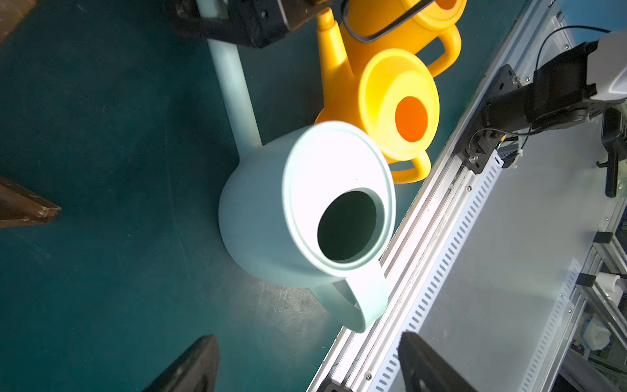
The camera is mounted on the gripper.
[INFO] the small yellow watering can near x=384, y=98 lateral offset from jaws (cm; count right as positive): 6
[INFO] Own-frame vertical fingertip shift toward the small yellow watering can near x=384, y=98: up
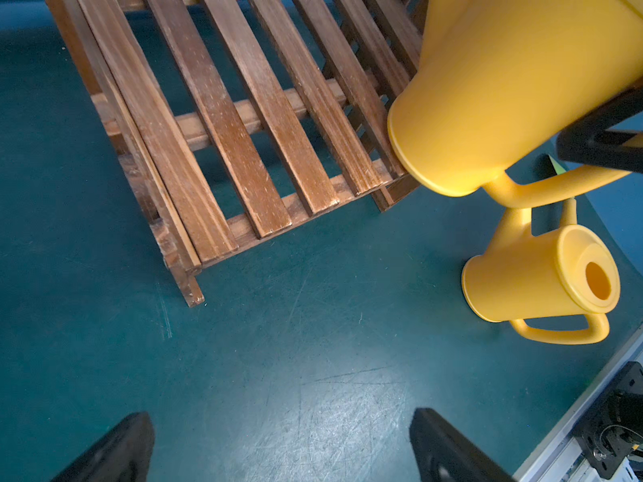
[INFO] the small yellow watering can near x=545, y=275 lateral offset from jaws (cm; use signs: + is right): 30
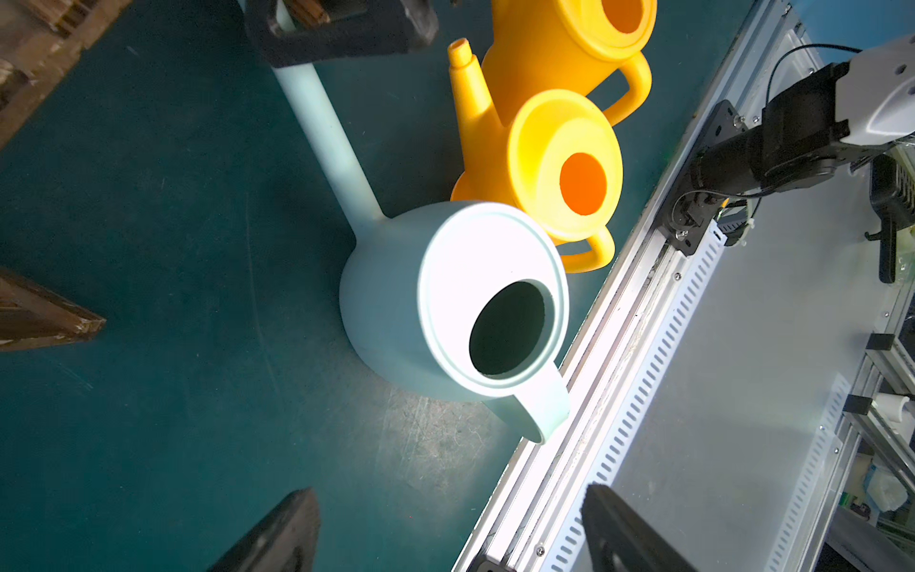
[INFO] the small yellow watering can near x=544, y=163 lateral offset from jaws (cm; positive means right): 6
